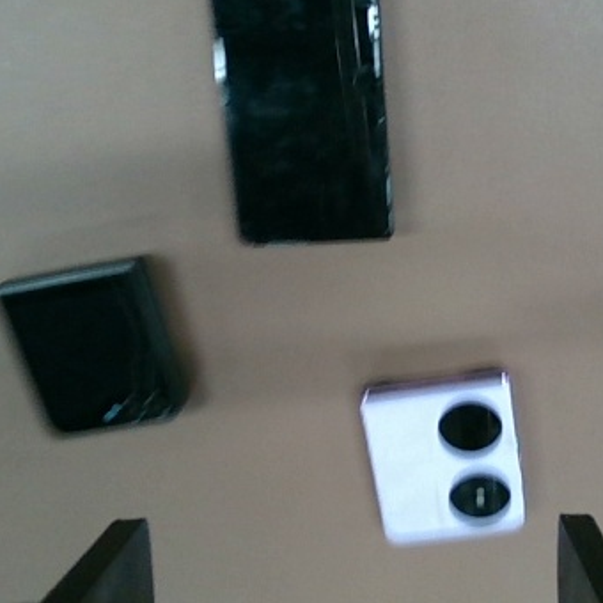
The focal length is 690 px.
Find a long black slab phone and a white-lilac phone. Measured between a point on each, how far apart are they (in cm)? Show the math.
Long black slab phone: at (298, 52), depth ~ 29.8 cm
White-lilac phone: at (444, 460), depth ~ 35.1 cm
Offset across the image ~ 20.3 cm
Depth offset = 35.1 - 29.8 = 5.3 cm
Straight-line distance = sqrt(offset across the image**2 + depth offset**2) = sqrt(20.3**2 + 5.3**2) = 21.0 cm
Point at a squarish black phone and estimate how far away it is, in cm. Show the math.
Location: (96, 343)
Edges: (67, 270), (125, 426)
Size in pixels = sqrt((125 - 67)**2 + (426 - 270)**2) = 166 px
Actual size ~ 8.4 cm
Distance = focal length * actual size / size in pixels = 690 * 8.4 / 166 = 34.9 cm
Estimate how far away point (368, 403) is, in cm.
34.5
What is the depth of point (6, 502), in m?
0.38
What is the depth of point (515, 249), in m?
0.33
